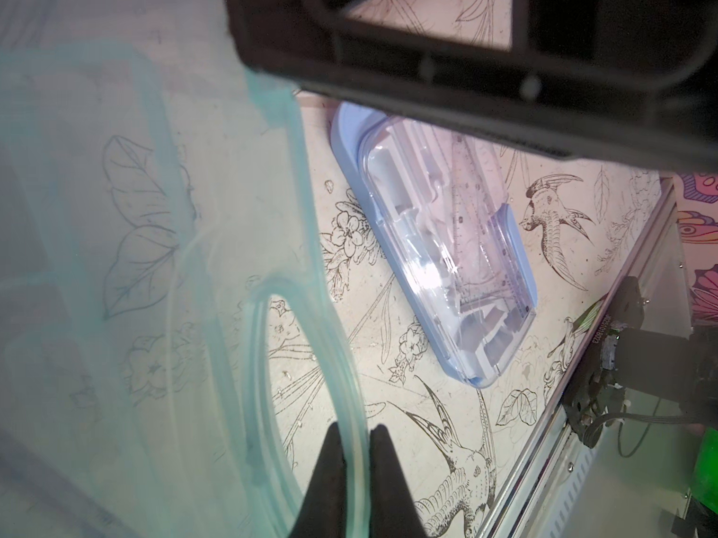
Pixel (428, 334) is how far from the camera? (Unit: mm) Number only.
218

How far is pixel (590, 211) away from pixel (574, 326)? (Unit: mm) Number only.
121

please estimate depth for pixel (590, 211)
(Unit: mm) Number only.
349

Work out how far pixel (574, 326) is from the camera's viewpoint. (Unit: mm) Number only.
346

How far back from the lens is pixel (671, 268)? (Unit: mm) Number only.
501

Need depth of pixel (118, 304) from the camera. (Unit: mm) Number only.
127

